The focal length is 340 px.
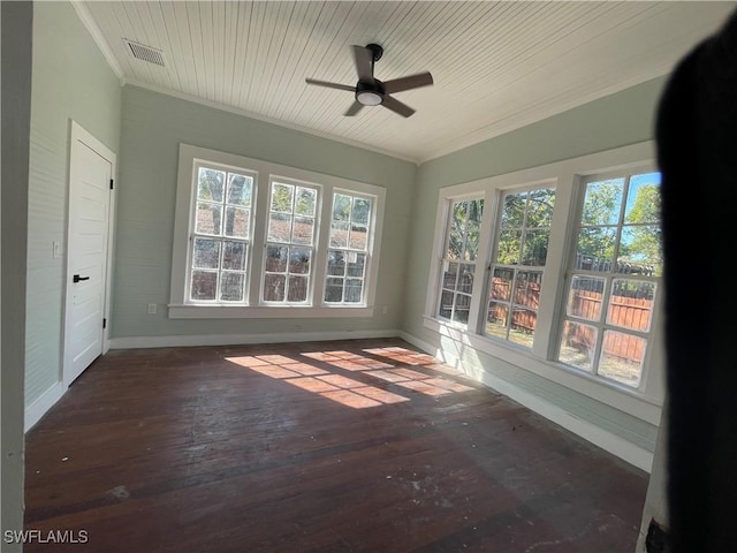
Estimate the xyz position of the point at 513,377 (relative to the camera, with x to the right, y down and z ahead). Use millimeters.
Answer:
(1419, 990, 3361)

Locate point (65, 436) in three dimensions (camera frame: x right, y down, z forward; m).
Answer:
(-1.88, 0.99, 2.12)

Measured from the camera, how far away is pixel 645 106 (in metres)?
2.43

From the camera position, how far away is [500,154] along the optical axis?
12.1 feet

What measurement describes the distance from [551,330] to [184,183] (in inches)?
157

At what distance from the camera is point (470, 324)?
3.89m

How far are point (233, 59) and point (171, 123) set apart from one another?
125cm

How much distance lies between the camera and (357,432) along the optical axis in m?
2.46

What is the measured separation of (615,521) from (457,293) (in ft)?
8.74

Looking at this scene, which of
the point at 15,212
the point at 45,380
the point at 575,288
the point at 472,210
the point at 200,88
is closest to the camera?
the point at 15,212

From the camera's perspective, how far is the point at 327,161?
4.50 meters

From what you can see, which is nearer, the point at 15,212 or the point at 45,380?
the point at 15,212

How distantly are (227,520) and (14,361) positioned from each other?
1.56 m

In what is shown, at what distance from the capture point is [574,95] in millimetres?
2881

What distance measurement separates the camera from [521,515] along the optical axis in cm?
181

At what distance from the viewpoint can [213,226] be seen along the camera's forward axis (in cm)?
399

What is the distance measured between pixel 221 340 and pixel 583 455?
376cm

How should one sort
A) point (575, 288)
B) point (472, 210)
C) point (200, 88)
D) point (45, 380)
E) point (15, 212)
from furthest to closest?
point (472, 210)
point (200, 88)
point (575, 288)
point (45, 380)
point (15, 212)

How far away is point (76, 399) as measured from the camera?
8.37ft

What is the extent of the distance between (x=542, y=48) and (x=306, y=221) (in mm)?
3052

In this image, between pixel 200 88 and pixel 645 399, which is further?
pixel 200 88

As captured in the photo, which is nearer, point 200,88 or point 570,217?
point 570,217

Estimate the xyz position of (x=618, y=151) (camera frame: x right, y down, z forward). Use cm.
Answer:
(189, -94, 258)
